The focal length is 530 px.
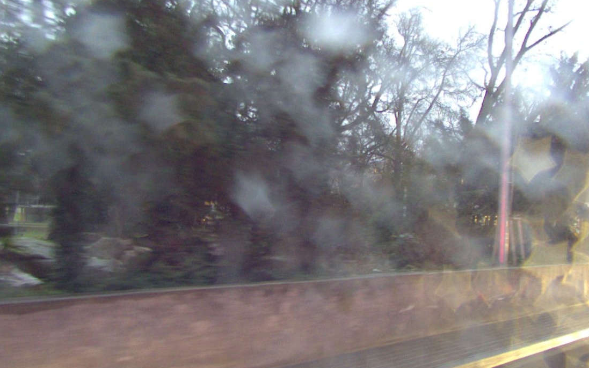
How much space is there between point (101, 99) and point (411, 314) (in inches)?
175

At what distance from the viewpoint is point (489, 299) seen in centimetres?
792

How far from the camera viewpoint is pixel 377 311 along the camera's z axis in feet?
20.5

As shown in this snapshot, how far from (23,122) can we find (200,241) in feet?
7.45

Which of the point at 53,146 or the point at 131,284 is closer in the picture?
the point at 131,284

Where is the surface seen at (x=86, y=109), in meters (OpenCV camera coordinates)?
(-2.27, -0.77, 5.82)

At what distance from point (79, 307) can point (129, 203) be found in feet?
8.10

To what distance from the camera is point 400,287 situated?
6482mm

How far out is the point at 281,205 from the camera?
6891mm

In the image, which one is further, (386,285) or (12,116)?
(386,285)

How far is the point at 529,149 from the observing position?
57.3 feet

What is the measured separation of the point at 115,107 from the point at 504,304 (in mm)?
6284

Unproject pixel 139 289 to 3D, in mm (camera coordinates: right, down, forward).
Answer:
(-1746, 1149, 5892)

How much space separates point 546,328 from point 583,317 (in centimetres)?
137

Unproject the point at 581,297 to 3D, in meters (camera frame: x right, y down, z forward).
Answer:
(5.52, 2.12, 10.26)

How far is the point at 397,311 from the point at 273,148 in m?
2.64

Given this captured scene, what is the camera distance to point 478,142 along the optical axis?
1754 cm

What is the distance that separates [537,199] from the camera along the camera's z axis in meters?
16.7

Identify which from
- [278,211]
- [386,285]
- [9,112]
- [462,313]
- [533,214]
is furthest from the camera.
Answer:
[533,214]

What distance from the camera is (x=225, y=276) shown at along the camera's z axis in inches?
261

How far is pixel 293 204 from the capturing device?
22.8 feet

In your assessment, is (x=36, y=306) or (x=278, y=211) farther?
(x=278, y=211)

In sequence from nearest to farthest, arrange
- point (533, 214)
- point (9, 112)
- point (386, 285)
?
point (9, 112)
point (386, 285)
point (533, 214)
